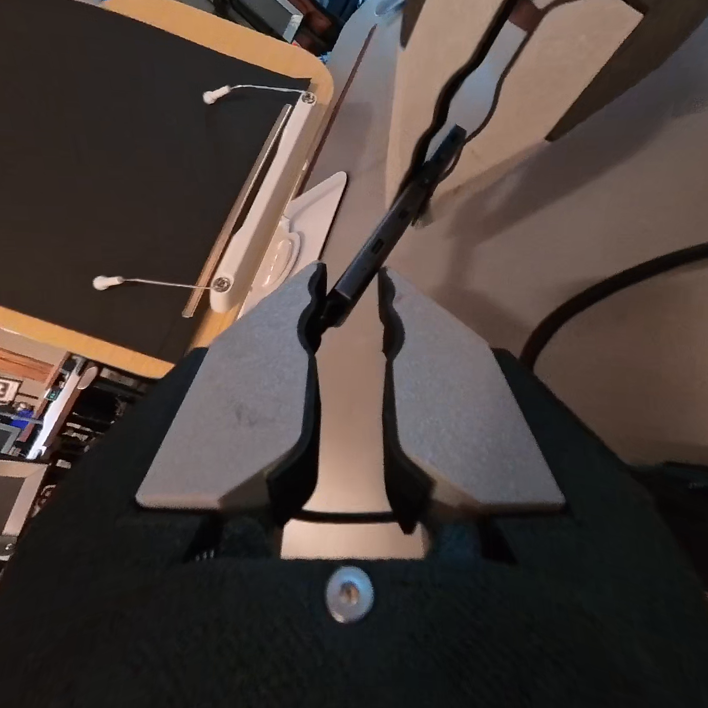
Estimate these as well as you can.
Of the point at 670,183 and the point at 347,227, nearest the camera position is the point at 670,183.
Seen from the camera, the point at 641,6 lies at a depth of 11 centimetres.
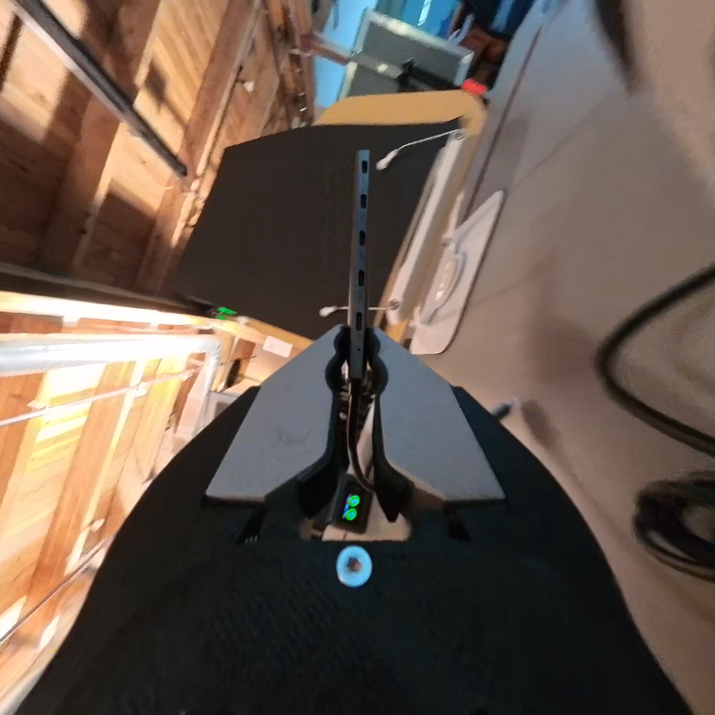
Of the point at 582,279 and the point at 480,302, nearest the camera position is the point at 582,279.
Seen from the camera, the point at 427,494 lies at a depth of 7 centimetres.
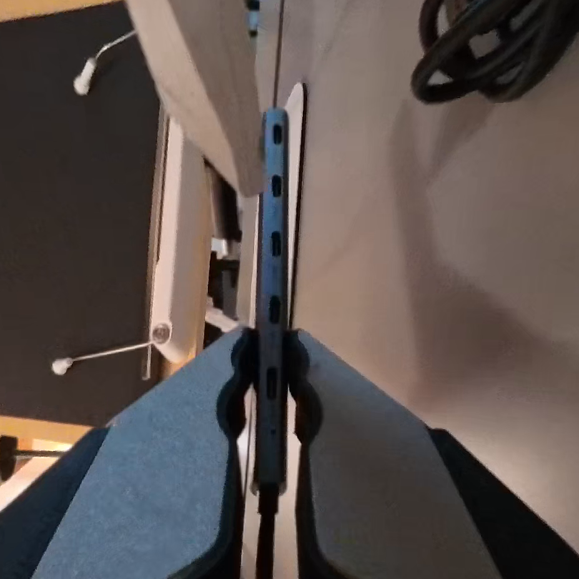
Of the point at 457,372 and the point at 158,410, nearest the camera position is the point at 158,410.
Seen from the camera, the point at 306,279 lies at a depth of 35 centimetres.
